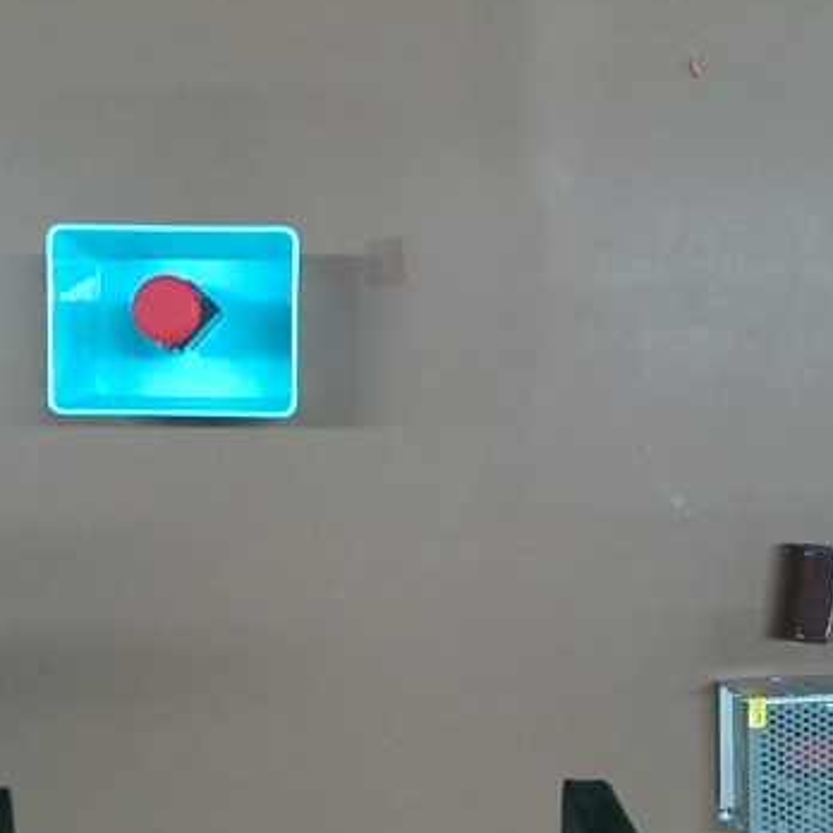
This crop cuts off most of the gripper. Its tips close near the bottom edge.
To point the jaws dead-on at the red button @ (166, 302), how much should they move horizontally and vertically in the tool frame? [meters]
The sideways and vertical offset from the gripper's axis to the red button @ (166, 302) is 0.094 meters left and 0.116 meters up.
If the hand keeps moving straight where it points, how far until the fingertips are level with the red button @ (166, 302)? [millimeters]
364 millimeters from the fingertips.
